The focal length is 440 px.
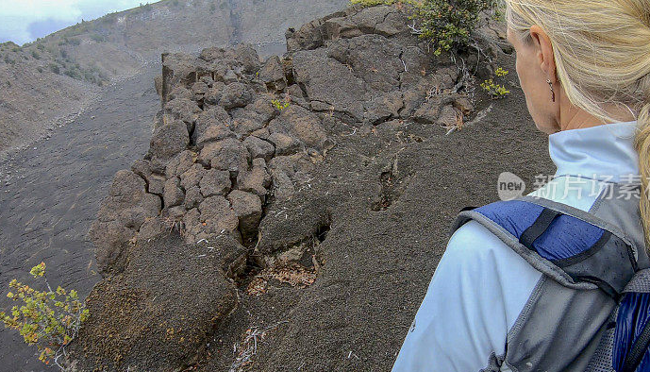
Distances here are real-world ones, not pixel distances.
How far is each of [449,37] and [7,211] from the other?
8.82 meters

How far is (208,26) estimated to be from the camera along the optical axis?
25.3 meters

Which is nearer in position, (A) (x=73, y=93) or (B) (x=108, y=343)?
(B) (x=108, y=343)

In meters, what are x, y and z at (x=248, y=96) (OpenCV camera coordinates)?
(-0.95, -1.11, 5.53)

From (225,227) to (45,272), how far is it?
184 inches

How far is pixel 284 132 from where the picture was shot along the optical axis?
5130 millimetres

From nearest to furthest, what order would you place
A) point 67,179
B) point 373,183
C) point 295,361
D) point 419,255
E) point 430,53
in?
point 295,361 → point 419,255 → point 373,183 → point 430,53 → point 67,179

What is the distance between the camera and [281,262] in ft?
12.6

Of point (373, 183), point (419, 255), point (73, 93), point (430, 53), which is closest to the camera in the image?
point (419, 255)

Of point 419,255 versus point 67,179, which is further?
point 67,179

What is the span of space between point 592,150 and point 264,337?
106 inches

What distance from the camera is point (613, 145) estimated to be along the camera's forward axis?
997 mm

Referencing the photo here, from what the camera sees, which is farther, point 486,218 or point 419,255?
point 419,255

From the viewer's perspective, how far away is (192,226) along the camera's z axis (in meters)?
3.95

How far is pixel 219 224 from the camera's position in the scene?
3.96 metres

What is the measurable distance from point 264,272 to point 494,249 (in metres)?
3.13

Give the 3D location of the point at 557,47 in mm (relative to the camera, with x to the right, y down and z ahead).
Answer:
(561, -334, 1069)

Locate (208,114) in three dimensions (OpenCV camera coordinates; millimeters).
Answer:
(-1353, -824, 5158)

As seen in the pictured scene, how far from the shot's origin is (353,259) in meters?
3.43

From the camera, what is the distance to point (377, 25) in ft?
22.7

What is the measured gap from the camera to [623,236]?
0.88m

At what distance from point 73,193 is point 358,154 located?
7.04 m

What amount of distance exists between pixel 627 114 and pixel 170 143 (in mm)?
4469
